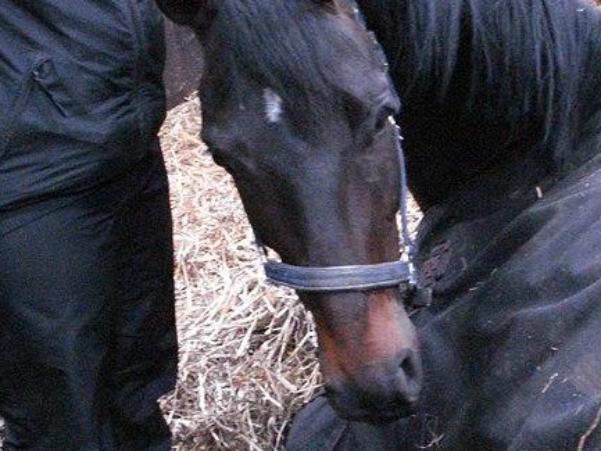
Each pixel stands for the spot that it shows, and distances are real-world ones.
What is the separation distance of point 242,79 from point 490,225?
552 millimetres

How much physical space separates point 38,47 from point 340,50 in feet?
2.03

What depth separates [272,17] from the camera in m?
1.40

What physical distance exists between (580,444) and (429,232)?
662 millimetres

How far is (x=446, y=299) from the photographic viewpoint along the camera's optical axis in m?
1.72

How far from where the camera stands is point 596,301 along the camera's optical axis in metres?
1.37

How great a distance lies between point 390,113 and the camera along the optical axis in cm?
142

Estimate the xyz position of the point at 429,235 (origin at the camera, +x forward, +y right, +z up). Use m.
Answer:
(1.86, 0.24, -0.02)

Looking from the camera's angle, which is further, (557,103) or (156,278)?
(156,278)

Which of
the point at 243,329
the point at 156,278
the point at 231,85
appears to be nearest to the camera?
the point at 231,85

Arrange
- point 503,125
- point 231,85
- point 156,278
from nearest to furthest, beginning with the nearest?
point 231,85
point 503,125
point 156,278

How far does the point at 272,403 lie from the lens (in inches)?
93.3

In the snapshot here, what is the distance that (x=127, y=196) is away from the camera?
1.98m

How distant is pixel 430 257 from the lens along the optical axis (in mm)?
1795

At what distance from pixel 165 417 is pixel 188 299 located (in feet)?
1.47

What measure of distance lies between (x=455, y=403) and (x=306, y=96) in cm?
59

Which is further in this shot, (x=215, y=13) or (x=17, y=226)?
(x=17, y=226)

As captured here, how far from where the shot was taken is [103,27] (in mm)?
1776

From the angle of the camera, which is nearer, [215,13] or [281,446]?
[215,13]

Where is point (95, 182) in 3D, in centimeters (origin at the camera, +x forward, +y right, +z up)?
(186, -38, 8)

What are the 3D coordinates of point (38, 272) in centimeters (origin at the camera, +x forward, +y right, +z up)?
(181, -47, -8)

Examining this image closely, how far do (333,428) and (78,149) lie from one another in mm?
709

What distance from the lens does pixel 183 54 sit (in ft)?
14.0
